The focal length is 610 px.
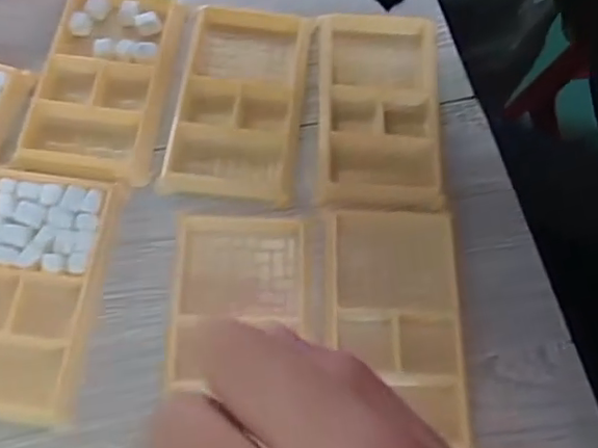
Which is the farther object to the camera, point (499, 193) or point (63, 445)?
point (499, 193)

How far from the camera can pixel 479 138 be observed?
0.383 metres

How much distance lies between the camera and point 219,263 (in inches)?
13.48

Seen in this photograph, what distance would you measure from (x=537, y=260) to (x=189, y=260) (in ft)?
0.653

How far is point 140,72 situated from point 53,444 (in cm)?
22.0

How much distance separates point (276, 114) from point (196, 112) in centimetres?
5.0

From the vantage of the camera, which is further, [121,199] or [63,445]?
[121,199]

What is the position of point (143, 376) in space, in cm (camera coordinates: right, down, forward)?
(-8.2, 8.0, 31.7)

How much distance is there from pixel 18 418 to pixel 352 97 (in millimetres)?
261

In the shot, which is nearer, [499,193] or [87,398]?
[87,398]

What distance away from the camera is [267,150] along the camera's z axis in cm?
36.6

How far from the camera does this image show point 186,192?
356 millimetres

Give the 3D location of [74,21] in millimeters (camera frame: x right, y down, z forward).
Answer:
(-144, -130, 388)

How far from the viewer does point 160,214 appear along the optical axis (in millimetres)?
352

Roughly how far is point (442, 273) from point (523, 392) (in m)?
0.076

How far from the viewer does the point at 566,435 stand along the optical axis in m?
0.318

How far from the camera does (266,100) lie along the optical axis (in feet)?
1.257

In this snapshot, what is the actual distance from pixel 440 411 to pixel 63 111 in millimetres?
275

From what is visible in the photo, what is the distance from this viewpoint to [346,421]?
132mm

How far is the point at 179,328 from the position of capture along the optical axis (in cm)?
31.5

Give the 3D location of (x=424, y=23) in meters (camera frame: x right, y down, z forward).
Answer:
(0.085, -0.136, 0.410)
